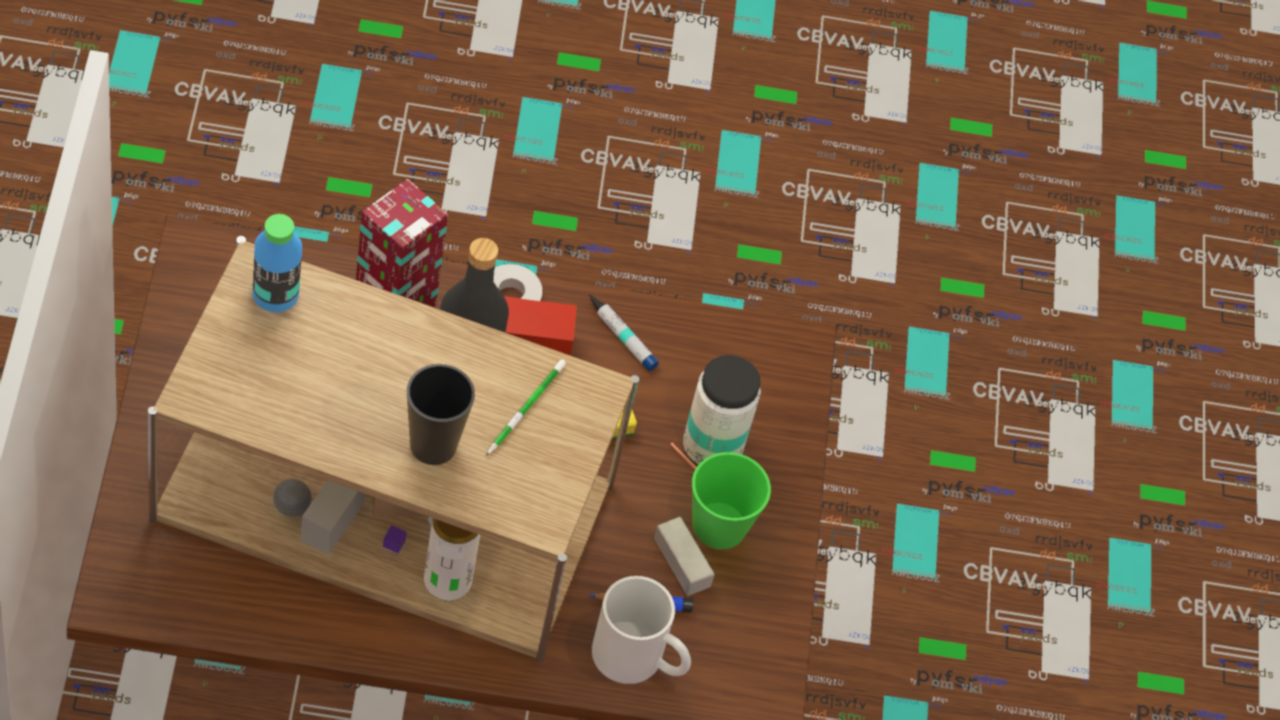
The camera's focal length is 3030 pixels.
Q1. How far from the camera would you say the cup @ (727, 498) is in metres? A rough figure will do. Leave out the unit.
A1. 3.5

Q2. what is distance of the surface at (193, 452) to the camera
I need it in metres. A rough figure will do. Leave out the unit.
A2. 3.4

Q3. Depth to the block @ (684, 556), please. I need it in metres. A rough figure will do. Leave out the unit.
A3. 3.4

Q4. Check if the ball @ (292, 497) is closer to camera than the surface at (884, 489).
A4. Yes.

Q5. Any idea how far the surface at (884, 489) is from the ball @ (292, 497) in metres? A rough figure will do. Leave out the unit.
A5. 1.1

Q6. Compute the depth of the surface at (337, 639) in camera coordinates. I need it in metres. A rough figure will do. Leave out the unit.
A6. 3.3

